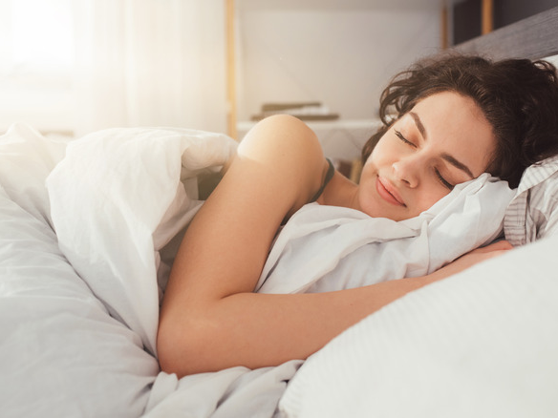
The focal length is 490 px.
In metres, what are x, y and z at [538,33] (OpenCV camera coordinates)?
(0.49, -0.33, 0.92)

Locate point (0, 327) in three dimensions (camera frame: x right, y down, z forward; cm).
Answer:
(-23, 10, 40)

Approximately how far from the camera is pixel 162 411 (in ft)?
1.42

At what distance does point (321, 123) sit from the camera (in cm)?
201

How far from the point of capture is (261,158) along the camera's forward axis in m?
0.68

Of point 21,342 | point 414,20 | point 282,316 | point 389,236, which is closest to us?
point 21,342

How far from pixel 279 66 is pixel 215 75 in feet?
1.29

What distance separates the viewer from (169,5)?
209 centimetres

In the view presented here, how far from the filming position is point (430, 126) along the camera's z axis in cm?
79

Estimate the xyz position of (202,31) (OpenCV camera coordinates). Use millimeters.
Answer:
(-336, -774, 2124)

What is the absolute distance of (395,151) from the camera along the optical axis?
0.82 meters

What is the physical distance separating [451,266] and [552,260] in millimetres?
296

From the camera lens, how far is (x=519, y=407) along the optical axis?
27 centimetres

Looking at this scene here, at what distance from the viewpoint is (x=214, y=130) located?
2.20 m

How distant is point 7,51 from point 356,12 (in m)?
1.61

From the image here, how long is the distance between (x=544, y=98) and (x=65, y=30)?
203 centimetres

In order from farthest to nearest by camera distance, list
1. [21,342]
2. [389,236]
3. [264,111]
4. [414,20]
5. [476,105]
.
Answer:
[414,20] > [264,111] > [476,105] > [389,236] > [21,342]

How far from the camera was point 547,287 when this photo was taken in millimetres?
321

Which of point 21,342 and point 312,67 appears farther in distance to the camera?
point 312,67

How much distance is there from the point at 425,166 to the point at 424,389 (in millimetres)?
523

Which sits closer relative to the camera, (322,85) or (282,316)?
(282,316)

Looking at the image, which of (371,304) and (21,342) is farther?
(371,304)

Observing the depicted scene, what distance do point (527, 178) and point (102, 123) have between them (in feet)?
5.70
